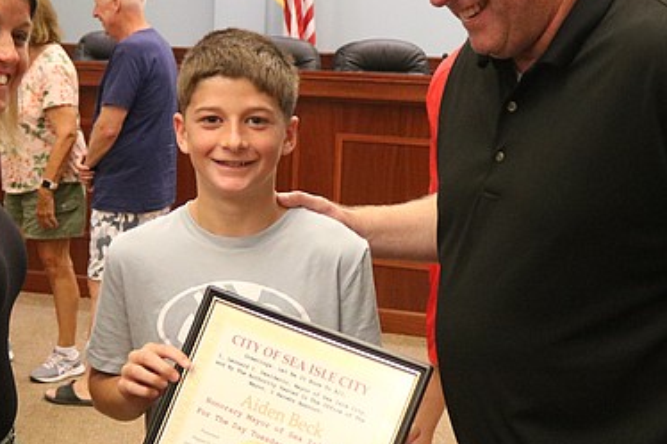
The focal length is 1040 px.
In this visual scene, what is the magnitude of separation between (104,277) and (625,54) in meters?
0.79

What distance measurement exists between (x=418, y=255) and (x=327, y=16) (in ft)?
22.1

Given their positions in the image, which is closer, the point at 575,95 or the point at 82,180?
the point at 575,95

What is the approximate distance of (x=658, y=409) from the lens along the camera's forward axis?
1.20 metres

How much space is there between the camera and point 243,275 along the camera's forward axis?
1484mm

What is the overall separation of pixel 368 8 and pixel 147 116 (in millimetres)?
4472

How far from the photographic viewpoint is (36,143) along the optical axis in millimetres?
4113

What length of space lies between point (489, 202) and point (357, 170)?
383 cm

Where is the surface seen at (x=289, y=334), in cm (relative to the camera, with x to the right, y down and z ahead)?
(-6, 14, 133)

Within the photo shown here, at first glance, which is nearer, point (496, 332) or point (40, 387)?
point (496, 332)

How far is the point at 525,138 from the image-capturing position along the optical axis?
4.21 feet

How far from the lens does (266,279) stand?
148 cm

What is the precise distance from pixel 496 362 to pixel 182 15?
307 inches

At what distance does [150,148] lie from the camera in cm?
399

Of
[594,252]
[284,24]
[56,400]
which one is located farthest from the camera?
[284,24]

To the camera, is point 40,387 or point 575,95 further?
point 40,387

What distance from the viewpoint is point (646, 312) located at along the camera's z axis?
3.94 feet

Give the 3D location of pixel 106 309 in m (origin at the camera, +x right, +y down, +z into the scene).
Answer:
(-0.33, 0.13, 1.51)

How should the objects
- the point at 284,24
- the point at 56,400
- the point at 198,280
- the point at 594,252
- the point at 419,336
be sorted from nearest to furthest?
1. the point at 594,252
2. the point at 198,280
3. the point at 56,400
4. the point at 419,336
5. the point at 284,24

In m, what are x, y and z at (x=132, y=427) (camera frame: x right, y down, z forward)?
(-0.74, 0.75, 3.82)

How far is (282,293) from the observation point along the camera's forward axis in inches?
58.3

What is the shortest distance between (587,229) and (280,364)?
417 mm

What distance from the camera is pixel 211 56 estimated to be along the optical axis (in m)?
1.53
